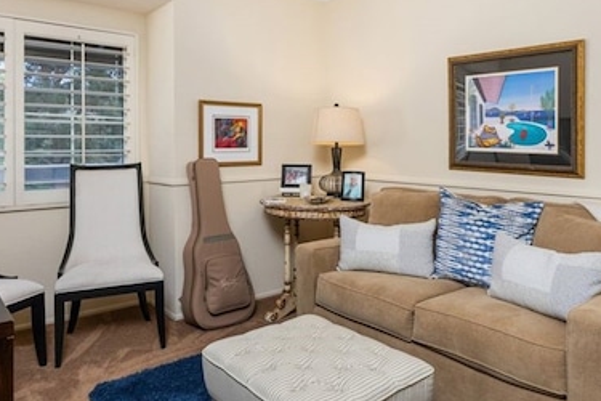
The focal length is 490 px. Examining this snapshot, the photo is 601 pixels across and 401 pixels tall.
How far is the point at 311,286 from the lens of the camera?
286 cm

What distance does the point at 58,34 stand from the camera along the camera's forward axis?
321cm

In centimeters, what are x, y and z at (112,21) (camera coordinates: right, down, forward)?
(-137, -132, 346)

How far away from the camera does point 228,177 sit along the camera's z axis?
3634mm

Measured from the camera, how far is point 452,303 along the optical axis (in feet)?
7.23

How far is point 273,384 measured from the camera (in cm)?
172

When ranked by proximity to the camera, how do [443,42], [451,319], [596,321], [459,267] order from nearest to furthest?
[596,321], [451,319], [459,267], [443,42]

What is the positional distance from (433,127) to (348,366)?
1.98 meters

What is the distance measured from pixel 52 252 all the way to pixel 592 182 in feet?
10.9

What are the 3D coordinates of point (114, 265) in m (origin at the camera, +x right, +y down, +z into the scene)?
(-1.13, 0.38, 3.01)

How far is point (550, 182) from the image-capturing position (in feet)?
9.07

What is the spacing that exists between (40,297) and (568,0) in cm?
329

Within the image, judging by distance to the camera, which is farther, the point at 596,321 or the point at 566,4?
the point at 566,4

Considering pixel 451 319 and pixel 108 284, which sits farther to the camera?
pixel 108 284

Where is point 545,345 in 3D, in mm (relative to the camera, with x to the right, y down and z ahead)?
(898, 522, 1847)

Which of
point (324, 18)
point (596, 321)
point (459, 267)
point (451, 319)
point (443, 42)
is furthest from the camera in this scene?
point (324, 18)

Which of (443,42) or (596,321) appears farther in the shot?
(443,42)

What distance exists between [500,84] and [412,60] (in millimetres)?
715

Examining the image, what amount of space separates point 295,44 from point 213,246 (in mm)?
1790

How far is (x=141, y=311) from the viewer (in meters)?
3.51

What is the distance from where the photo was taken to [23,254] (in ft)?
10.6

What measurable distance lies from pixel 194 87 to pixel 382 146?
146 cm

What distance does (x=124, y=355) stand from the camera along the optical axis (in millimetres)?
2865
